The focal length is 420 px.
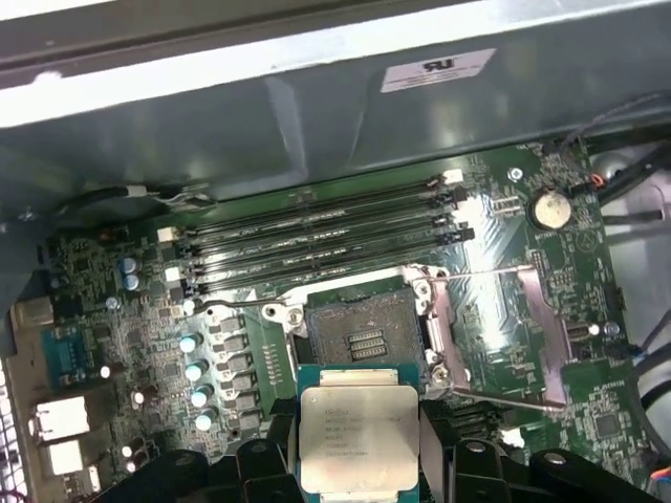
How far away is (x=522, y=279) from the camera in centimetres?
22.8

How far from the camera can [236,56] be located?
77 mm

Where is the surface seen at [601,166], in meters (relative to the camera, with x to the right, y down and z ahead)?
(0.159, -0.054, 0.245)

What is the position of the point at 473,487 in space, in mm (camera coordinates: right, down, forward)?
(30, 51, 90)

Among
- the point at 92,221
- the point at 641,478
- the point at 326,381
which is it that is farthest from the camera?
the point at 641,478

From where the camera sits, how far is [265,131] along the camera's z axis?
0.137m

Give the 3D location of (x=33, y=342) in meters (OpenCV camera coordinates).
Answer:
(-0.149, 0.042, 0.202)

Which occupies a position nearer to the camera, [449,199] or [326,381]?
[326,381]

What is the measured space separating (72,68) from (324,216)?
0.510 feet

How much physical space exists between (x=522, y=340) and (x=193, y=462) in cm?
18.8

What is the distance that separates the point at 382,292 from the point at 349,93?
0.125 m

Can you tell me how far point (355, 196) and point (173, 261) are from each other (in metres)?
0.101

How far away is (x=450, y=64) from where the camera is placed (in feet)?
0.375

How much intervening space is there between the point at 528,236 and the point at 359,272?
9.7 cm

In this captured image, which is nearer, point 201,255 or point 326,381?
point 326,381

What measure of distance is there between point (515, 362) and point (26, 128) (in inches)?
9.15

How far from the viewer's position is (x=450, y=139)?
200 millimetres

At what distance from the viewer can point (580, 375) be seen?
228 mm

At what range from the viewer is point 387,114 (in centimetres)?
14.6

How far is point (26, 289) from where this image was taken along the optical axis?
0.202m

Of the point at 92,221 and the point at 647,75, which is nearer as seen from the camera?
the point at 647,75

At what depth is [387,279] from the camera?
225mm

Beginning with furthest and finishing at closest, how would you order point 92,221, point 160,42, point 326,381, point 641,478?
1. point 641,478
2. point 92,221
3. point 326,381
4. point 160,42
